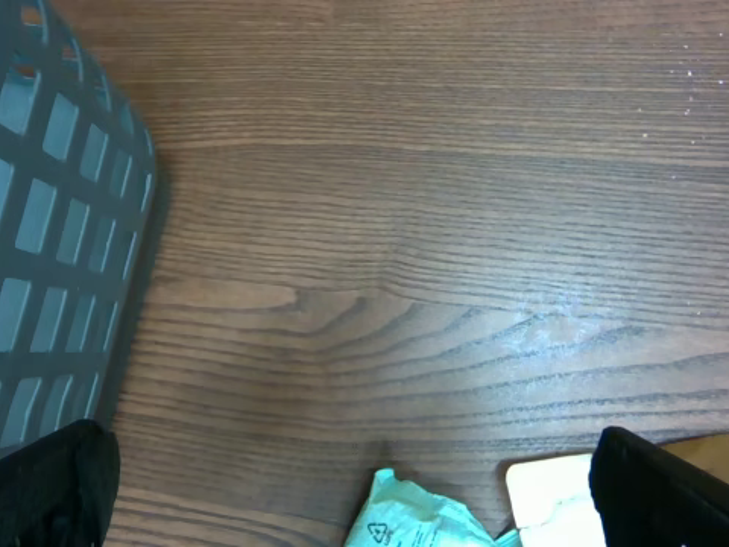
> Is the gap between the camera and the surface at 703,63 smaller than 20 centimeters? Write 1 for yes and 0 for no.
0
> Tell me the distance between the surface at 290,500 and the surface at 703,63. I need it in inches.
Estimated: 13.2 inches.
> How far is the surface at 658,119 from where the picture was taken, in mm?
It's about 281 millimeters away.
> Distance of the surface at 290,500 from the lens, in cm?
Estimated at 26.2 centimeters.
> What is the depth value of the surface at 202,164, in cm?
Its depth is about 30.3 centimeters.
